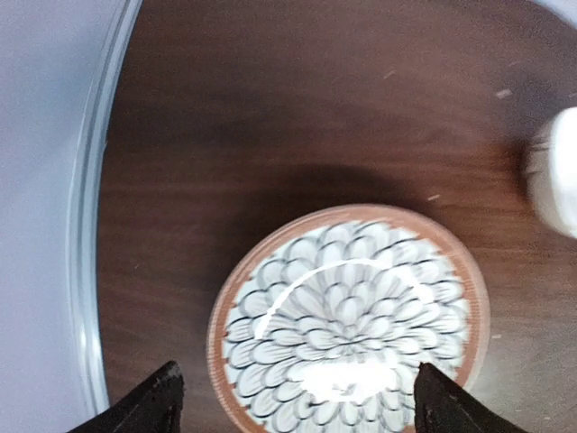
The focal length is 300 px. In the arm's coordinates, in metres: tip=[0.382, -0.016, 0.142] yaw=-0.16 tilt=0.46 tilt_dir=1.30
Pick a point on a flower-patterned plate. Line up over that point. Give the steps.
Flower-patterned plate: pixel (359, 293)
Where the gripper would land: (290, 305)
Error right in the image ≈ 0.051 m
Error up in the image ≈ 0.007 m
Image right, in the arm's axes = (cos(yaw), sin(yaw)) = (cos(-0.16), sin(-0.16)) = (0.987, -0.159)
Image up, in the arm's axes = (-sin(yaw), cos(yaw)) = (0.159, 0.987)
Move = error right × image right + error up × image up = 0.051 × (0.987, -0.159) + 0.007 × (0.159, 0.987) = (0.051, -0.001) m
Goal = tip + move = (0.382, -0.016) + (0.051, -0.001) = (0.433, -0.017) m
Distance to move = √(0.051² + (-0.001)²) = 0.051 m
Lined up before the move (within 0.02 m)? 0.051 ≥ 0.02, so no
